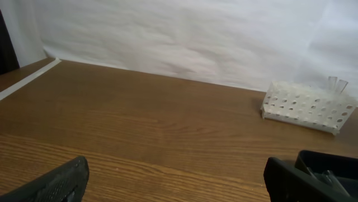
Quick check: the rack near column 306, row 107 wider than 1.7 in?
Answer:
yes
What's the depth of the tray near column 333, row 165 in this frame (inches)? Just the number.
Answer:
12.5
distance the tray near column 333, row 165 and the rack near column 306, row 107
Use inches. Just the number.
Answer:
6.0
